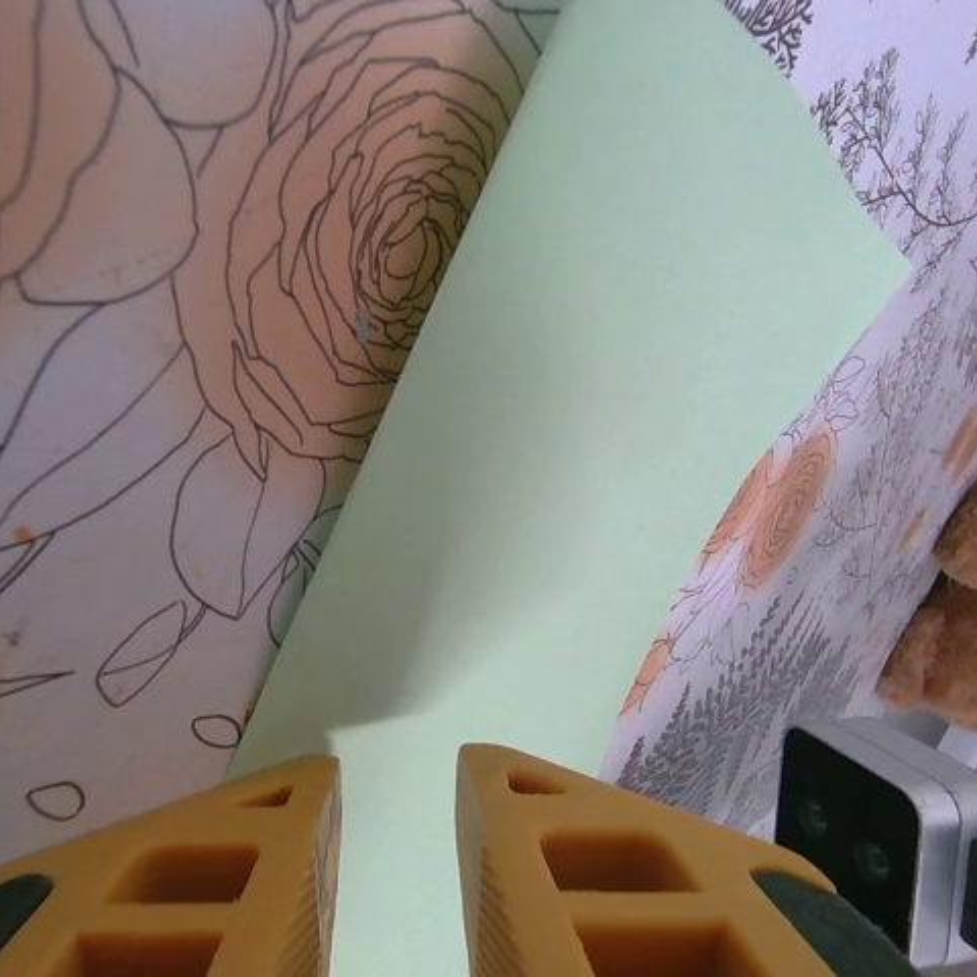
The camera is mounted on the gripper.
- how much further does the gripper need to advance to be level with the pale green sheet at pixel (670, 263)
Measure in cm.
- The pale green sheet at pixel (670, 263): 2.9 centimetres.
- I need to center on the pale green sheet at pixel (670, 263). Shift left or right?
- right
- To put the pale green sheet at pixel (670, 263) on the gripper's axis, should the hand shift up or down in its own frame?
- The gripper should go up.
